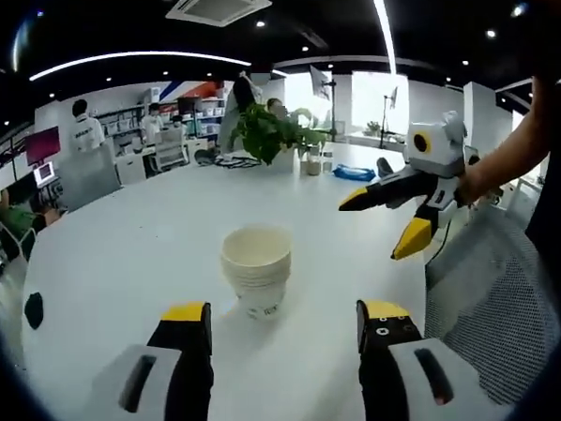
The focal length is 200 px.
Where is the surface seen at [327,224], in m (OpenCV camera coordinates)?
(0.113, 0.033, 0.464)

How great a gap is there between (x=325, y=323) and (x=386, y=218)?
0.36 meters

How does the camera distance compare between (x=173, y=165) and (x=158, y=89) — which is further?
(x=158, y=89)

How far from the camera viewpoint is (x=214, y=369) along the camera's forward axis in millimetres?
163

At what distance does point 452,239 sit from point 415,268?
94 millimetres

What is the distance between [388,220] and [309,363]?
0.41 m

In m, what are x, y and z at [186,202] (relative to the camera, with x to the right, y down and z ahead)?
(-0.309, -0.028, 0.600)

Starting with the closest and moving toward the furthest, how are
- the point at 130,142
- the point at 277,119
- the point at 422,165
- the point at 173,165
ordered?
1. the point at 422,165
2. the point at 277,119
3. the point at 173,165
4. the point at 130,142

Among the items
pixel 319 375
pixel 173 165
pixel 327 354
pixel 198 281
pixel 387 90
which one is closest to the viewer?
pixel 319 375

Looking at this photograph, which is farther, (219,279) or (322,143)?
(322,143)

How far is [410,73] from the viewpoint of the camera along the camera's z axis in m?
3.56

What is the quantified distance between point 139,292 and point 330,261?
347 millimetres

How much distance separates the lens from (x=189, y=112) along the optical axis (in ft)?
11.25

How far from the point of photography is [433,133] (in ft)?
0.56

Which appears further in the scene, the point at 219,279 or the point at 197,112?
the point at 197,112

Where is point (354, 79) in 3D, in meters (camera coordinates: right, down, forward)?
(2.113, -3.791, 4.535)

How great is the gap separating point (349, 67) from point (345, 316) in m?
6.25

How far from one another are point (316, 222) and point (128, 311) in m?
0.44

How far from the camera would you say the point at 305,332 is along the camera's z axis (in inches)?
8.57

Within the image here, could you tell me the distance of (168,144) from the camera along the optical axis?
99.25 inches

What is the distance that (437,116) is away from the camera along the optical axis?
3534mm

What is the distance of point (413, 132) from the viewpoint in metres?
0.20

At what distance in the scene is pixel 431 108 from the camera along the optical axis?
3574 mm
